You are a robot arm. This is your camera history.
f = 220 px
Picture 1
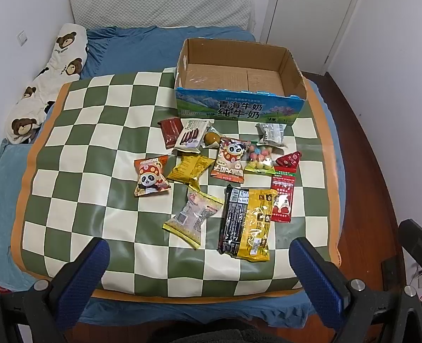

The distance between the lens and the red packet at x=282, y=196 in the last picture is 0.443 m.
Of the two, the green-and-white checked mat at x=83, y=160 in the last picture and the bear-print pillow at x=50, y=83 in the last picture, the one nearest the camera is the green-and-white checked mat.
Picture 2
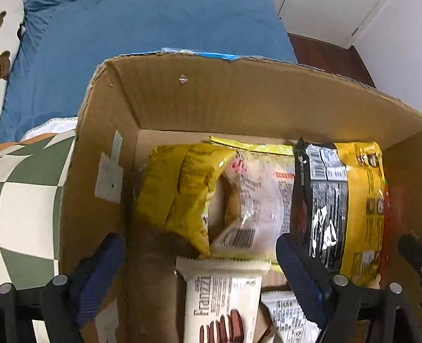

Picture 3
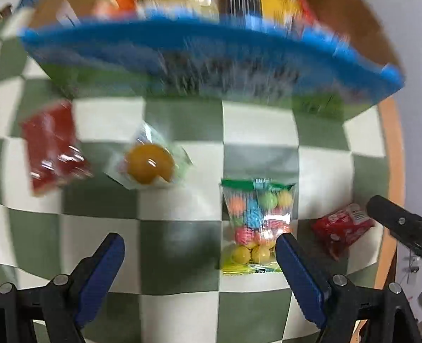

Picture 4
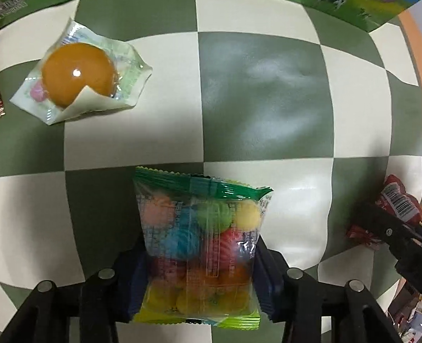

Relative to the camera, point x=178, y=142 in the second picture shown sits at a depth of 0.200 m.
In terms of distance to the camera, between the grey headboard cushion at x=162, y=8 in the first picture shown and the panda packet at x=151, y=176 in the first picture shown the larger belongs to the grey headboard cushion.
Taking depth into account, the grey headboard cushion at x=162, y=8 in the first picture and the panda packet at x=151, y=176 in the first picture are 1.587 m apart.
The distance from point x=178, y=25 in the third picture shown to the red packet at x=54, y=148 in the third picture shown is 0.146 m.
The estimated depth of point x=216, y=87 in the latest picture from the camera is 0.120 m.
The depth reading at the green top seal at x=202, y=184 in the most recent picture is 0.089 m.
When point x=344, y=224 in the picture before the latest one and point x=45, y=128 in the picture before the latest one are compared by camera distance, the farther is point x=344, y=224 in the picture before the latest one.
